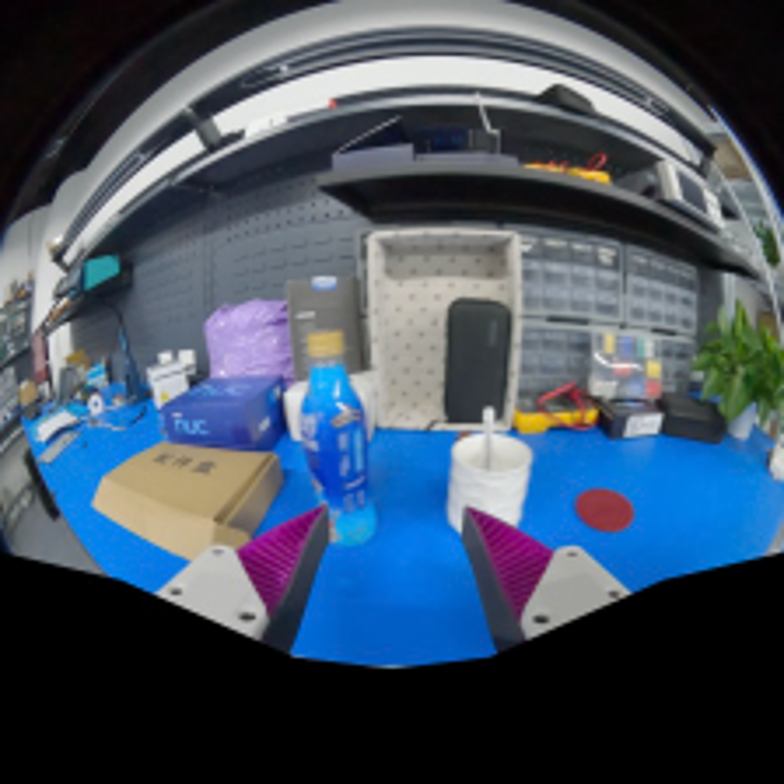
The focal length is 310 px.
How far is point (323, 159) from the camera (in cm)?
64.2
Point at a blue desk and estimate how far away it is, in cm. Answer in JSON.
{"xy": [404, 589], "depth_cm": 23.6}
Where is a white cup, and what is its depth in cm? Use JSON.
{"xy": [491, 477], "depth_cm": 25.9}
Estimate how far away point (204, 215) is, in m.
0.750
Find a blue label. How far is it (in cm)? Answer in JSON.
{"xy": [337, 453], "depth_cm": 25.5}
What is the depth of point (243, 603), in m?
0.062
